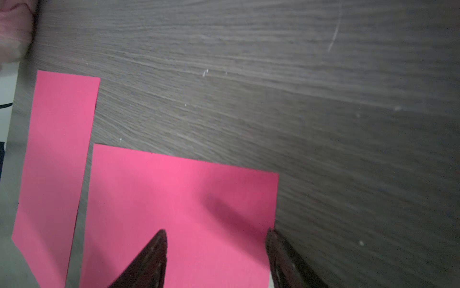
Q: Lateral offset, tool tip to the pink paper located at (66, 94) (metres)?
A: About 0.217 m left.
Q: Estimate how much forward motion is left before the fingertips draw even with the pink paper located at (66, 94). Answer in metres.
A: 0.164 m or so.
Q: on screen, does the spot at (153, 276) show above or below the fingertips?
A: In the photo, the spot at (153, 276) is below the fingertips.
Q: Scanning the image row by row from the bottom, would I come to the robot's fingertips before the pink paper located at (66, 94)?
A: Yes.
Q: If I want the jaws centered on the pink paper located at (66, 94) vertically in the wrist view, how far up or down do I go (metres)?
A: You need 0.048 m up.
